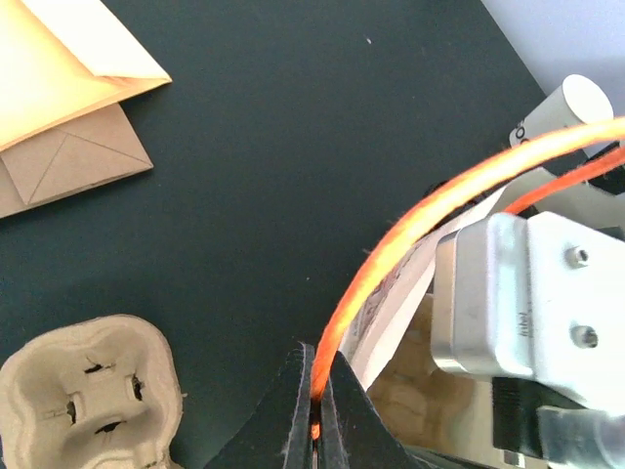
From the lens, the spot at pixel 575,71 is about 69 centimetres away.
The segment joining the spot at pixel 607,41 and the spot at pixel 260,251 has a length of 69 centimetres.
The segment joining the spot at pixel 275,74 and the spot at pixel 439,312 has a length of 47 centimetres.
